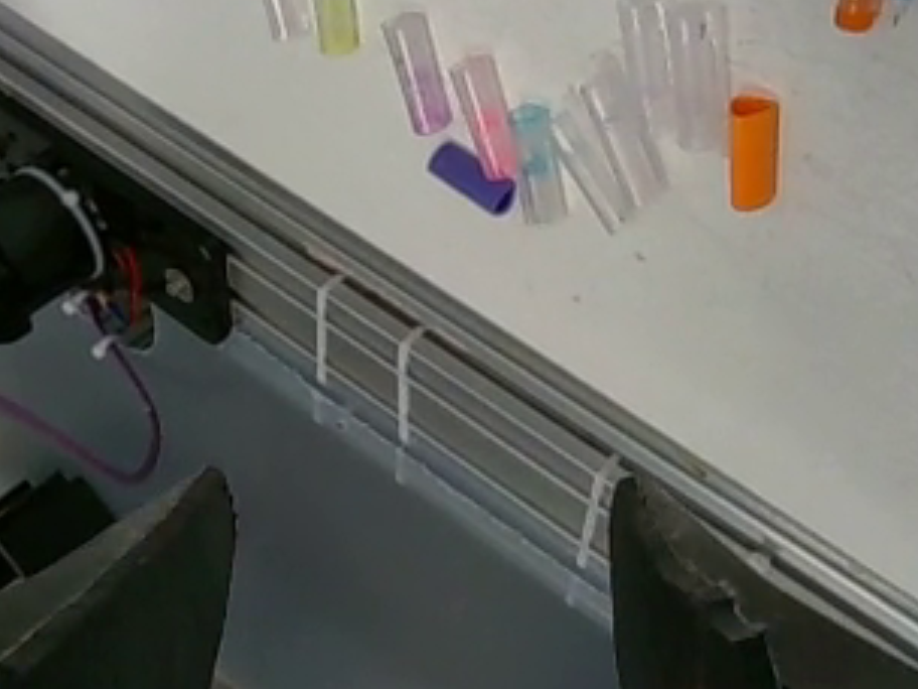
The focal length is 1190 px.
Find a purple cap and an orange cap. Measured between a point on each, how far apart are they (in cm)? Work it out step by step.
Purple cap: pixel (469, 176), depth ~ 39.8 cm
Orange cap: pixel (753, 149), depth ~ 31.9 cm
Gap across the image ~ 7.7 cm
Depth gap = 39.8 - 31.9 = 7.9 cm
Total distance = sqrt(gap across the image**2 + depth gap**2) = sqrt(7.7**2 + 7.9**2) = 11.0 cm
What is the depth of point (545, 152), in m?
0.37
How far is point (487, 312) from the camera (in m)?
0.45
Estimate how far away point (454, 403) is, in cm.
50.9
